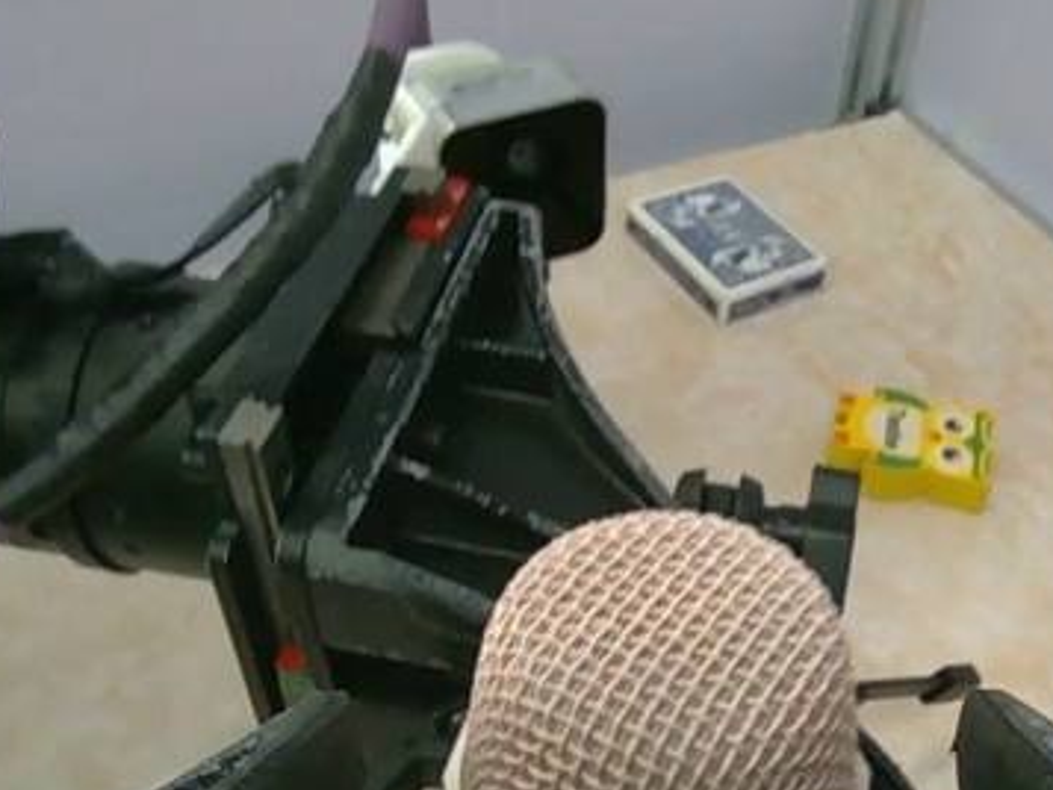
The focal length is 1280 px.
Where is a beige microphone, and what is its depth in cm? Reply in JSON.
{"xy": [653, 782], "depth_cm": 13.1}
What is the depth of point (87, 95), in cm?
58.1
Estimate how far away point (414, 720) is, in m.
0.21
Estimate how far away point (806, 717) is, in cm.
13.4
